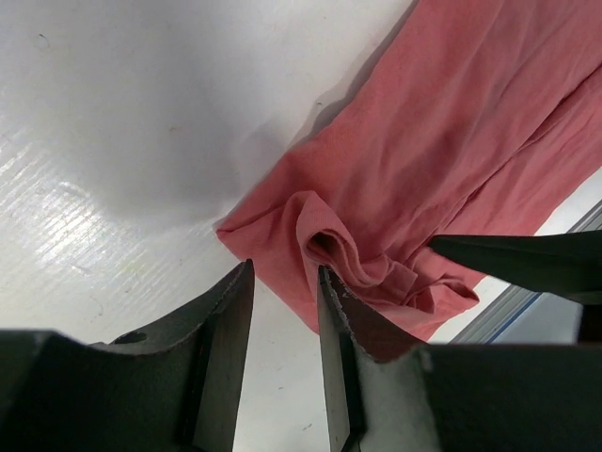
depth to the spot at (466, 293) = 30.4 cm
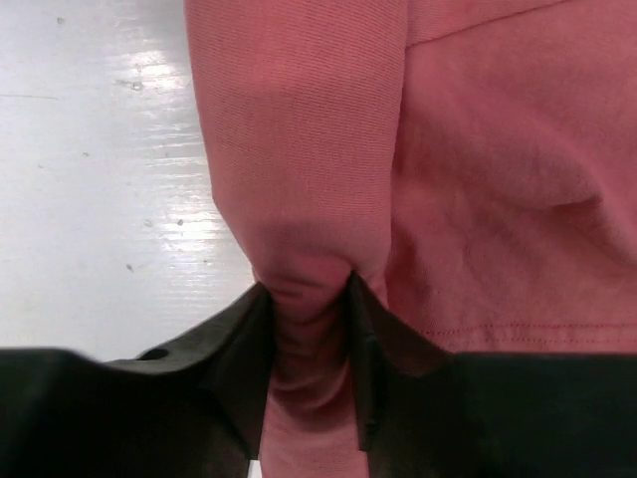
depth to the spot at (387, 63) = 11.6 cm
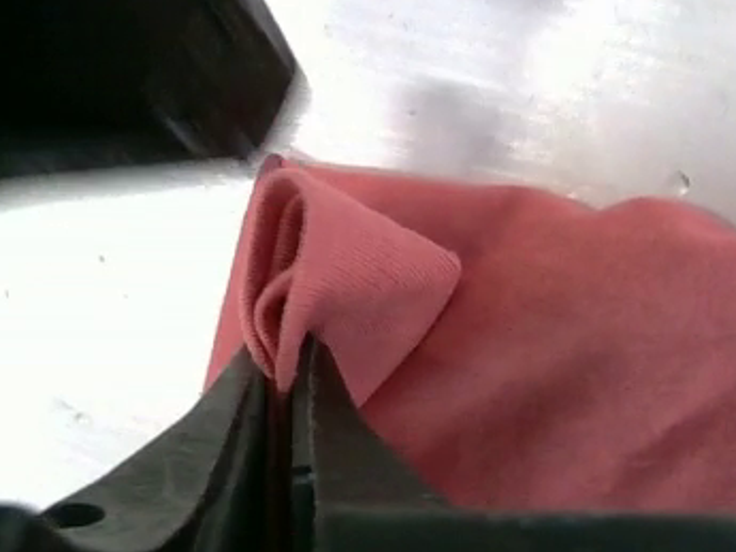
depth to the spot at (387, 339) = 14.8 cm
